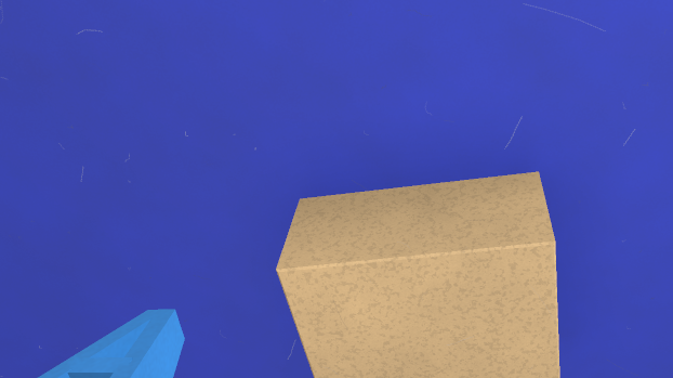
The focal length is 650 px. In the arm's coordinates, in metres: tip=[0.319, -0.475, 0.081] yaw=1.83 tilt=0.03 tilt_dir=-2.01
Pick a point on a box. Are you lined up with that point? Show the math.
Box: at (429, 307)
Where the gripper would land: (438, 19)
Offset right in the picture ≈ -0.004 m
Offset up in the picture ≈ -0.095 m
Picture right, in the arm's axes = (cos(yaw), sin(yaw)) = (cos(1.83), sin(1.83)) = (-0.256, 0.967)
Picture up, in the arm's axes = (-sin(yaw), cos(yaw)) = (-0.967, -0.256)
Move = offset right · picture right + offset up · picture up = -0.004 · (-0.256, 0.967) + (-0.095) · (-0.967, -0.256) = (0.093, 0.020) m
New position = tip + move = (0.319, -0.475) + (0.093, 0.020) = (0.412, -0.455) m
Distance to move = √(0.093² + 0.020²) = 0.095 m
Lined up (within 0.02 m)? 0.095 ≥ 0.02, so no
